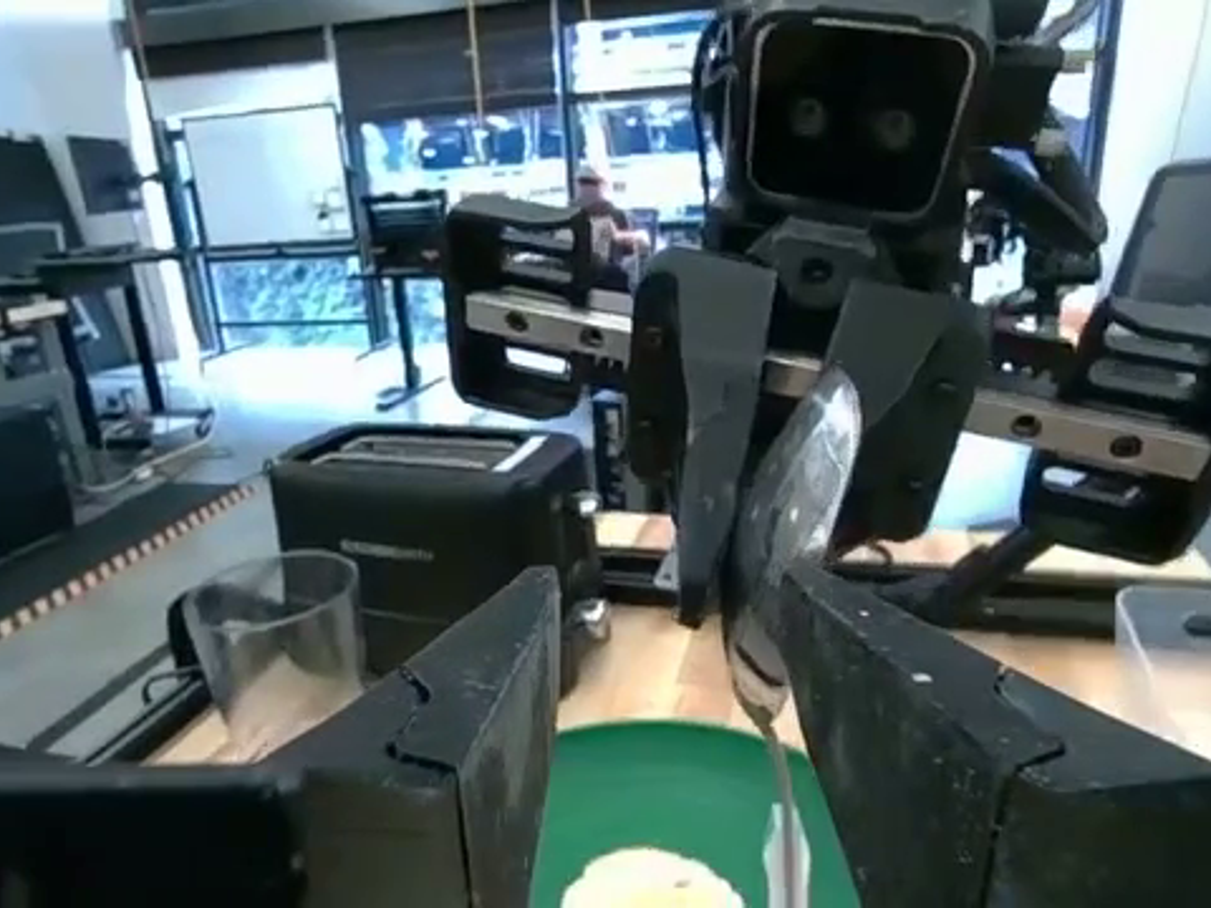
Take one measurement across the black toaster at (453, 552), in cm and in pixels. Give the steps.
Actual span ~ 22.6 cm
Edges: (281, 542), (596, 562)
Span in pixels = sqrt((596 - 281)**2 + (562 - 542)**2) = 316 px
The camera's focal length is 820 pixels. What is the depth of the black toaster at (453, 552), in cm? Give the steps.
Depth = focal length * actual span / span in pixels = 820 * 22.6 / 316 = 58.6 cm
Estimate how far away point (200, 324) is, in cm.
509.3
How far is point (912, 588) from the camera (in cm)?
63.2
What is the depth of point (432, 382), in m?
4.72
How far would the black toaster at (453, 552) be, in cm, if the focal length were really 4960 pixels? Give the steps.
Depth = focal length * actual span / span in pixels = 4960 * 22.6 / 316 = 354.7 cm
